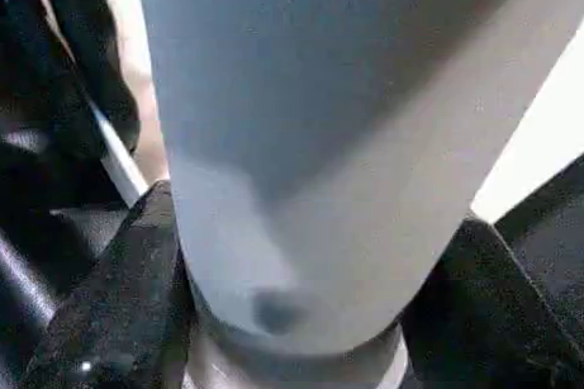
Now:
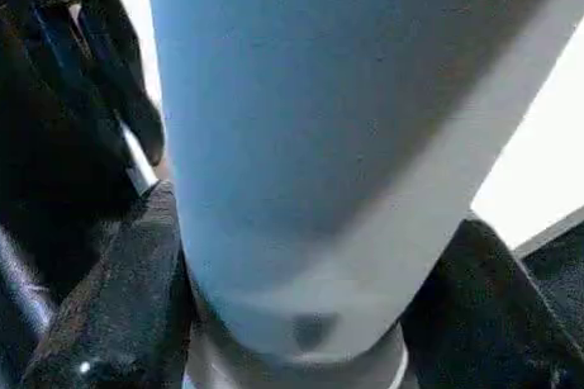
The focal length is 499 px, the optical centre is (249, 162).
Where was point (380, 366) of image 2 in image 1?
on the gripper
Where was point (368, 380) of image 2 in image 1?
on the gripper
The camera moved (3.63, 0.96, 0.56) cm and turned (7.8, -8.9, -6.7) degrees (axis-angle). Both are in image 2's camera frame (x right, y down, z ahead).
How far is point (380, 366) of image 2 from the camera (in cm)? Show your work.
Same point in image 1: it moves with the camera, so can't triangulate
Estimated depth ≈ 9.3 cm
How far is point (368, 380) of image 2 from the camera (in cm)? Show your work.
Same point in image 1: it moves with the camera, so can't triangulate
Estimated depth ≈ 9.3 cm
